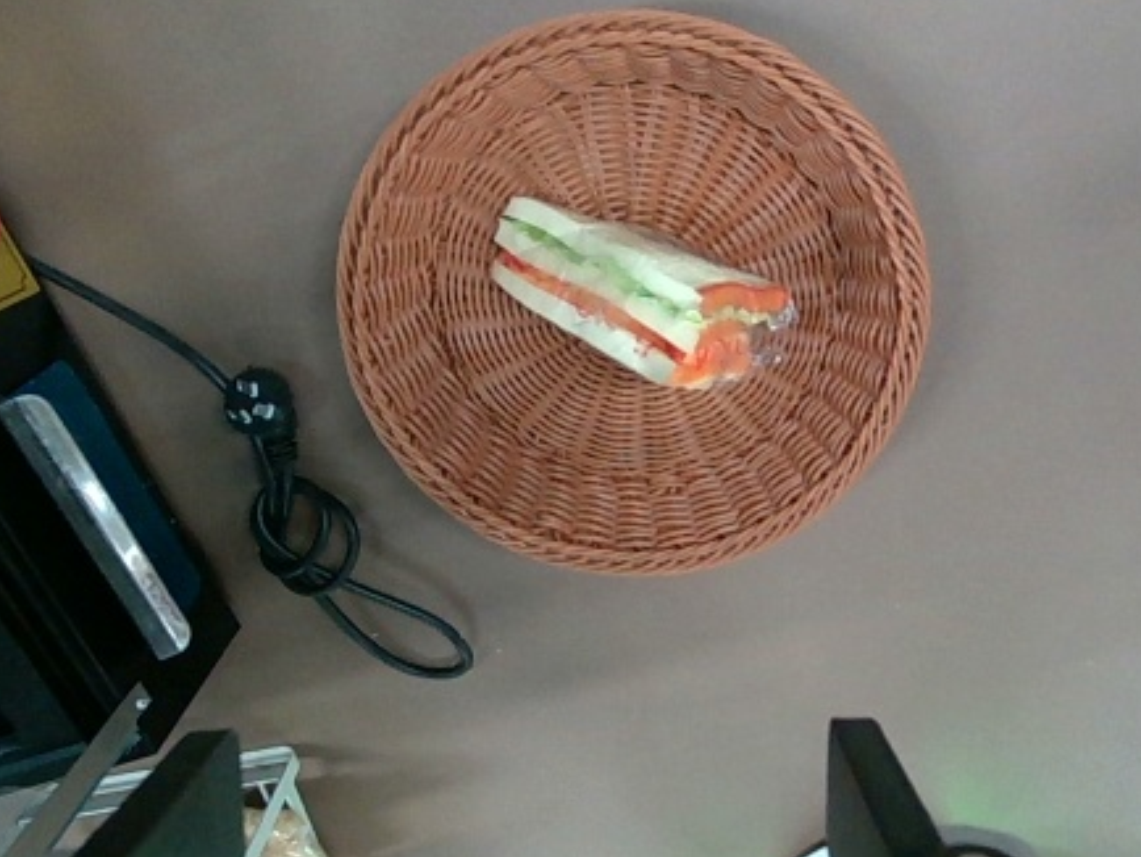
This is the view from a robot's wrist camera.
### Determine whether the basket is wider than 16 centimeters. Write 1 for yes and 0 for no.
1

### i need the depth for the sandwich
Tell me briefly.
Somewhere near 46.2 centimeters.

### Say how far the basket at pixel (x=490, y=435) is from the sandwich at pixel (x=634, y=293). Tell me briefly.
~14.7 centimeters

